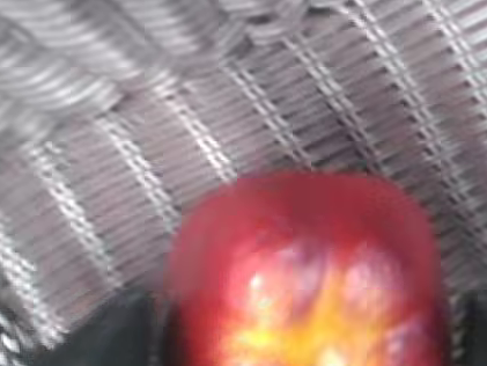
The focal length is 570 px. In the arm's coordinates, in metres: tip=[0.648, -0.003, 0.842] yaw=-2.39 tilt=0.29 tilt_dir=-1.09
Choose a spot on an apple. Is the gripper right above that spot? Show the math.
Apple: at (308, 323)
Spot straight below the gripper: (305, 346)
Offset right in the picture ~ -0.002 m
Offset up in the picture ~ 0.014 m
Picture right, in the arm's axes = (cos(yaw), sin(yaw)) = (cos(-2.39), sin(-2.39)) = (-0.731, -0.683)
Picture up, in the arm's axes = (-sin(yaw), cos(yaw)) = (0.683, -0.731)
Move = offset right * picture right + offset up * picture up = -0.002 * (-0.731, -0.683) + 0.014 * (0.683, -0.731) = (0.011, -0.009) m
Goal = tip + move = (0.648, -0.003) + (0.011, -0.009) = (0.659, -0.012) m
Distance to move = sqrt(0.011**2 + (-0.009)**2) = 0.014 m
Lined up (within 0.02 m)? 0.014 < 0.02, so yes
